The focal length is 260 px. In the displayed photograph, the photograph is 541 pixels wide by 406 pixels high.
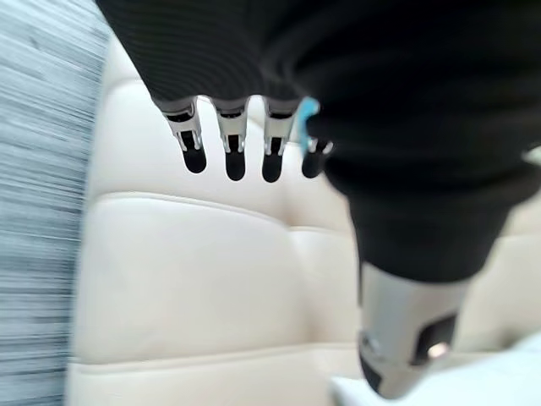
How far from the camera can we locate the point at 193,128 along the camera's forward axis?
0.138m

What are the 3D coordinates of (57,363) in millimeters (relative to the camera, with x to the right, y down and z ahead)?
(-377, 249, 452)

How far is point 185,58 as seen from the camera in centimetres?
7.1

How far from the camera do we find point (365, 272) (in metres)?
0.069

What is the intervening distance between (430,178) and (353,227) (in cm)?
2.3

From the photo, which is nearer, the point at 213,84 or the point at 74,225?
the point at 213,84

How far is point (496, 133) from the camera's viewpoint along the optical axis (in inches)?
1.75

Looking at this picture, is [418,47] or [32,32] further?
[32,32]

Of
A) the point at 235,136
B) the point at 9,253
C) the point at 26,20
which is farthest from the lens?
the point at 26,20

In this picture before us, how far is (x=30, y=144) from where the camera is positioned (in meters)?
0.527

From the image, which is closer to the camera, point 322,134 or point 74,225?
point 322,134

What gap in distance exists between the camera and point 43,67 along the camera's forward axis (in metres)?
0.584

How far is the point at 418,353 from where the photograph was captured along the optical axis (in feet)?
0.233

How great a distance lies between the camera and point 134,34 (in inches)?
2.50

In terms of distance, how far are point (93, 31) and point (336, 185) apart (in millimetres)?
920

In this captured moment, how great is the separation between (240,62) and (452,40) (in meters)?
0.049

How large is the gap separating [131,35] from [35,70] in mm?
760

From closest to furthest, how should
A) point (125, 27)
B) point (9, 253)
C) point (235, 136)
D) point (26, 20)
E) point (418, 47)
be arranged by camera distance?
1. point (418, 47)
2. point (125, 27)
3. point (235, 136)
4. point (9, 253)
5. point (26, 20)

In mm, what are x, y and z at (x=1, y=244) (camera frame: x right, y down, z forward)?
(-476, 44, 454)

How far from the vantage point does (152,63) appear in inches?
2.93

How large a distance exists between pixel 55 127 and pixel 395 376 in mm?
744

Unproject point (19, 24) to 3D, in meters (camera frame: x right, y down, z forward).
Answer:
(-0.573, -0.433, 0.574)

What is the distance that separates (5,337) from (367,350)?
0.597 m
